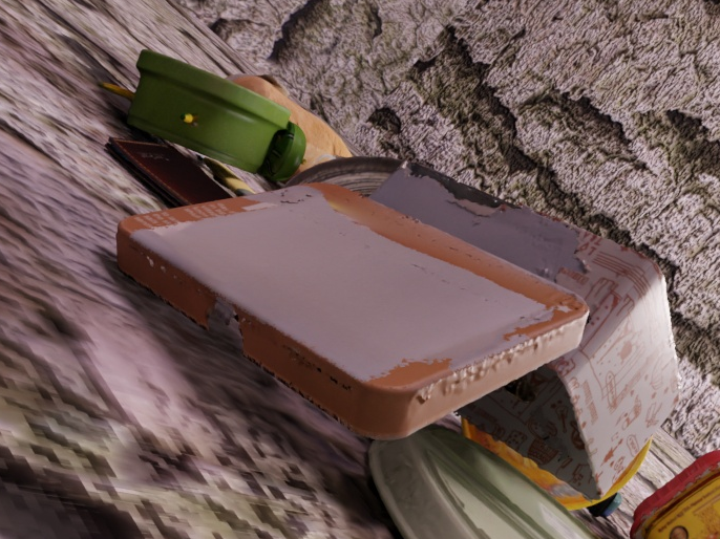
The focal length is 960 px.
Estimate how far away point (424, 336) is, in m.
0.405
